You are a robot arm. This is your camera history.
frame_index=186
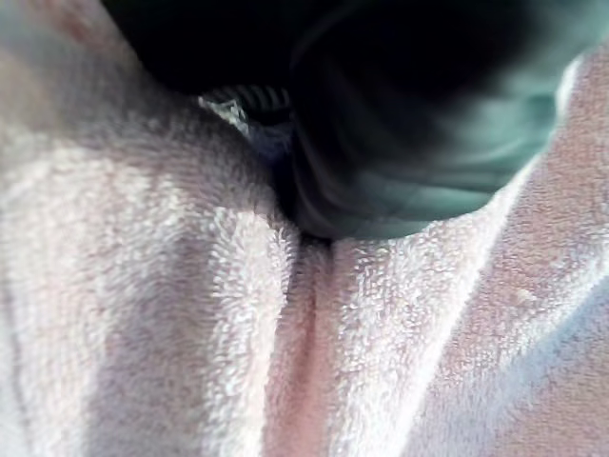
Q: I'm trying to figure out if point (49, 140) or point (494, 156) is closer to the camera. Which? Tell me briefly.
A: That would be point (494, 156).
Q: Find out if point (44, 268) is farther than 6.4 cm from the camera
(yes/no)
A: Yes.
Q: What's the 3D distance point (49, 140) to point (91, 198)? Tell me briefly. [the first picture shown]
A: Close to 1.9 cm.
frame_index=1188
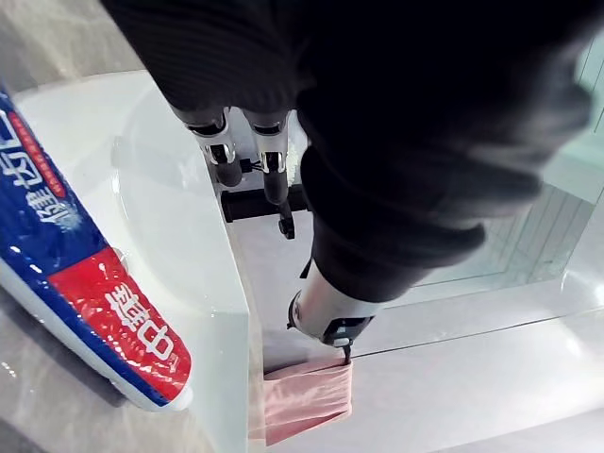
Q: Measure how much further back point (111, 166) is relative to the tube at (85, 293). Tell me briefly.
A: I'd say 25.6 cm.
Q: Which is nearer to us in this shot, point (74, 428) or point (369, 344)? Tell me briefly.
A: I'd say point (74, 428).
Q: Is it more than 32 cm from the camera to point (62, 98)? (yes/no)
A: No.
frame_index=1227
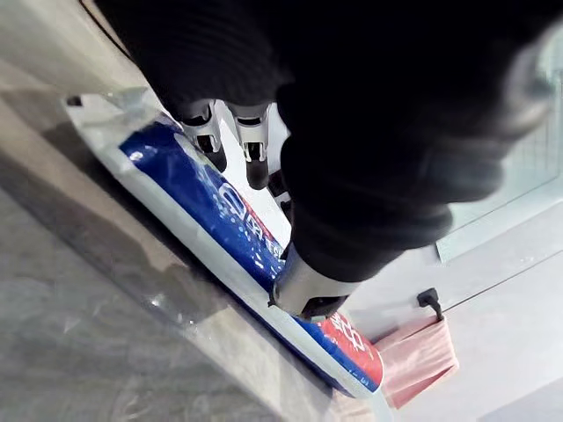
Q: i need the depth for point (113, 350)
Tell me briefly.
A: Looks like 6.2 cm.
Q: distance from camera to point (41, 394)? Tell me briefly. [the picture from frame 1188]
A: I'd say 10.0 cm.
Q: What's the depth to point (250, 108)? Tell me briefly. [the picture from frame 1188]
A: The depth is 7.8 cm.
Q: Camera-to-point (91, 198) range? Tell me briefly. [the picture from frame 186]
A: Roughly 8.4 cm from the viewpoint.
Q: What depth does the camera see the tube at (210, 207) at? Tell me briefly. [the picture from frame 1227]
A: 10.2 cm, roughly.
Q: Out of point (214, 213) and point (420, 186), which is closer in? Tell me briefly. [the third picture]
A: Going with point (420, 186).
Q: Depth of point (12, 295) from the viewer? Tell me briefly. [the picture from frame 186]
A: Approximately 7.9 cm.
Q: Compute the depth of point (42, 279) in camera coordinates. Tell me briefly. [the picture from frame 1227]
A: It's 5.8 cm away.
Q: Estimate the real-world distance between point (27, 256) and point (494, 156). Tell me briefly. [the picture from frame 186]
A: About 12.4 cm, straight-line.
